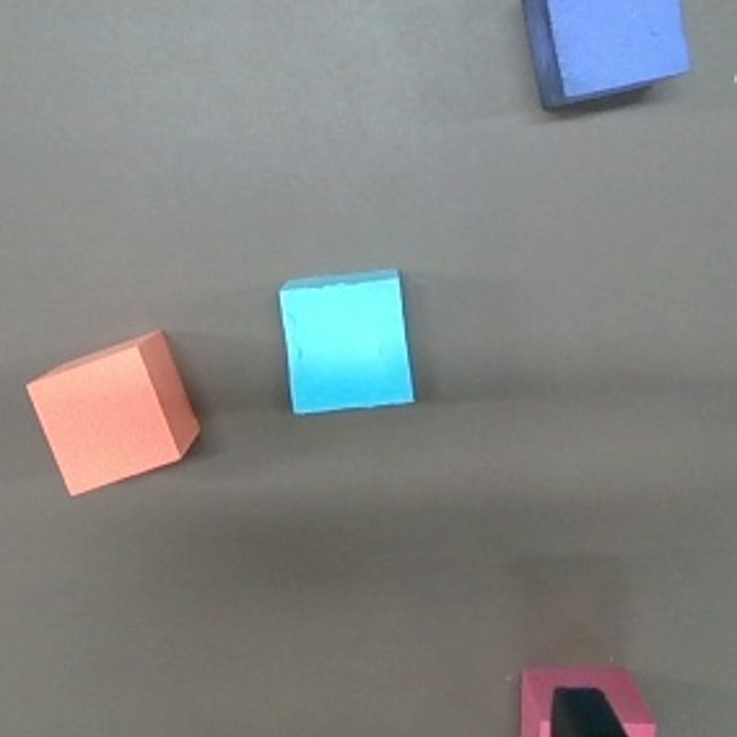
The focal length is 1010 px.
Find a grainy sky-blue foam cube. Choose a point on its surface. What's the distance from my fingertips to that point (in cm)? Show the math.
Where the fingertips would meet: pixel (259, 710), depth ≈ 16.4 cm
Grainy sky-blue foam cube: pixel (346, 320), depth ≈ 47.9 cm
Ahead = object depth - fingertip depth = 47.9 - 16.4 = 31.5 cm
Right of the fingertips ≈ 2.2 cm
Down from the fingertips ≈ -6.7 cm
Straight-line distance = √(ahead² + right² + down²) = √(31.5² + 2.2² + (-6.7)²) = 32.3 cm
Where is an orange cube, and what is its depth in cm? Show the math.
Location: (115, 411)
Edge pixels: (49, 439), (182, 389)
Apparent size = √((182 - 49)² + (439 - 389)²) = 142 px
Real size ≈ 7.2 cm
Depth = focal length · real size / apparent size = 1010 · 7.2 / 142 = 51.2 cm
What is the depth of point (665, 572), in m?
0.554
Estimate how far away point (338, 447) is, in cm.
55.0
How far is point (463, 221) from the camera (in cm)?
53.0
